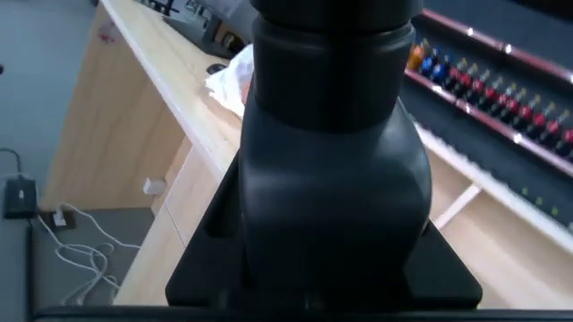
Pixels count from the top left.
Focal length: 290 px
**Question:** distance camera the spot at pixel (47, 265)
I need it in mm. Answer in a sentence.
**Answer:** The estimated depth of the spot at pixel (47, 265) from the camera is 1160 millimeters.

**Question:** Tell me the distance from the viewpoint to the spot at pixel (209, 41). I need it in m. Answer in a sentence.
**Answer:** From the lens, the spot at pixel (209, 41) is about 1.043 meters away.

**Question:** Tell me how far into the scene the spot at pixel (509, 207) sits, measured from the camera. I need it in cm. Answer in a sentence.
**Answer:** The spot at pixel (509, 207) has a depth from the camera of 58.3 centimeters.

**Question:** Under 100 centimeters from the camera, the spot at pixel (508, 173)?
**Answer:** nope

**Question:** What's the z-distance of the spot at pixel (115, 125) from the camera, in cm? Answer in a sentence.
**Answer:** From the lens, the spot at pixel (115, 125) is about 120.9 centimeters away.

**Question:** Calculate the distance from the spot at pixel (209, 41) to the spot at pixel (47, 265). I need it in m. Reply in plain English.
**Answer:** Straight-line distance, the spot at pixel (209, 41) to the spot at pixel (47, 265): 1.086 meters.

